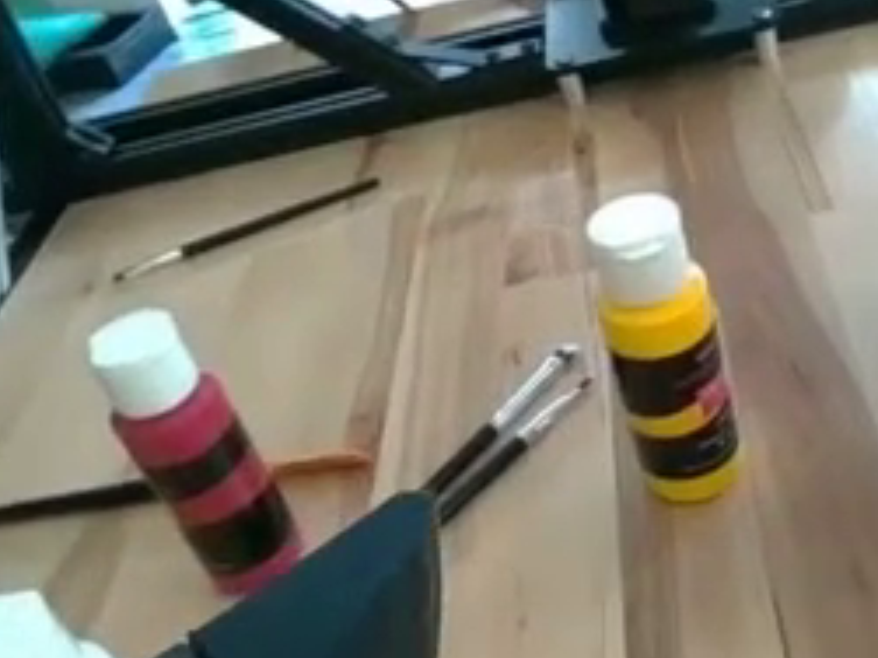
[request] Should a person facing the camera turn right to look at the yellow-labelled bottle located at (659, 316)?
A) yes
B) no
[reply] B) no
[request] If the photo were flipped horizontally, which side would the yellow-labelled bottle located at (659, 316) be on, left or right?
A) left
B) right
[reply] A) left
